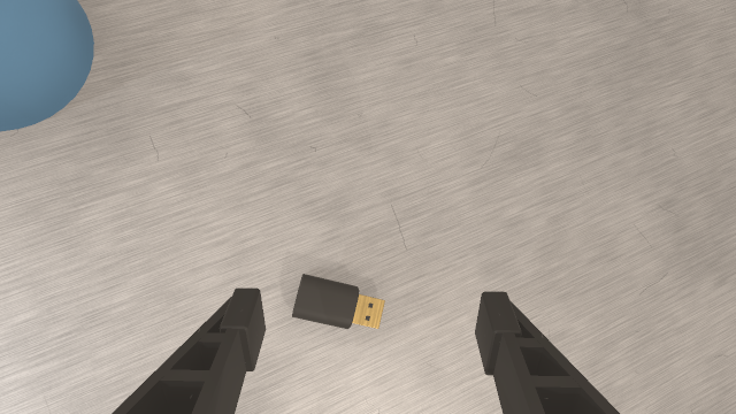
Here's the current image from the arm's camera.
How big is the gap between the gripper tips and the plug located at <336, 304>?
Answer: Approx. 4.2 centimeters.
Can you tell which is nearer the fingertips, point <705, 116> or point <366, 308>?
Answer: Point <366, 308>.
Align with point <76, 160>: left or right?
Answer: Left.
